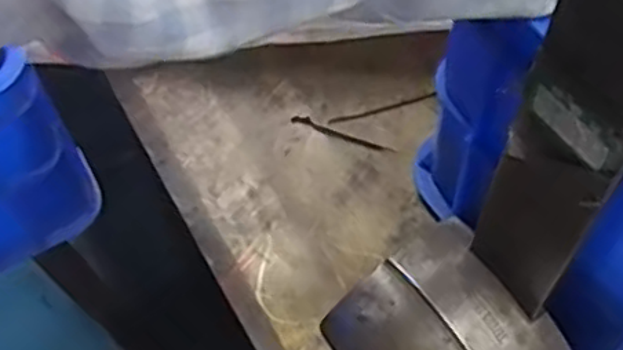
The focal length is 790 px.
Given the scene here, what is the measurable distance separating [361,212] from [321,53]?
0.380ft

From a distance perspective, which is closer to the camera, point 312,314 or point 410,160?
point 312,314

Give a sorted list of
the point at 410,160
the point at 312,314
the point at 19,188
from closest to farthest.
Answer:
the point at 312,314 < the point at 410,160 < the point at 19,188

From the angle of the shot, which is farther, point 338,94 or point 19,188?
point 19,188

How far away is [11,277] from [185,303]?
27.7 cm

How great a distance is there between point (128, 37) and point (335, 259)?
0.265 meters

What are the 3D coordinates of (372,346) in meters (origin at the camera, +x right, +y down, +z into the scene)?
(0.032, 0.088, 0.404)

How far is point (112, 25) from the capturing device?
22.0 centimetres

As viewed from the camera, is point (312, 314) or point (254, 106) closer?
point (312, 314)

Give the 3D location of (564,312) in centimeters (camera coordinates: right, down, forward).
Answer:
(13.4, 7.3, 41.0)

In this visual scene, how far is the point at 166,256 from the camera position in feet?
3.552

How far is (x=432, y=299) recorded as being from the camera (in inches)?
15.97

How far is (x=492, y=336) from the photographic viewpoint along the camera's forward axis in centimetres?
38.9

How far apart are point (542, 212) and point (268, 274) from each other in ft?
0.631

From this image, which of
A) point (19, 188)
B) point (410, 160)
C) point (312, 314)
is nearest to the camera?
point (312, 314)

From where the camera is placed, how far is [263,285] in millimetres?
459

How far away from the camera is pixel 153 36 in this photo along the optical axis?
0.230 m

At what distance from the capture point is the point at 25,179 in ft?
1.924

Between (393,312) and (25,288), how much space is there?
0.927 metres

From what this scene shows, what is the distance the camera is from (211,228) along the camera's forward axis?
0.480m

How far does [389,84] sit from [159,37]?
31.4cm

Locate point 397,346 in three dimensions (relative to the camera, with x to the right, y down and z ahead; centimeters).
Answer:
(4.4, 8.6, 39.8)

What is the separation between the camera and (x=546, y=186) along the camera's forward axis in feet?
1.001
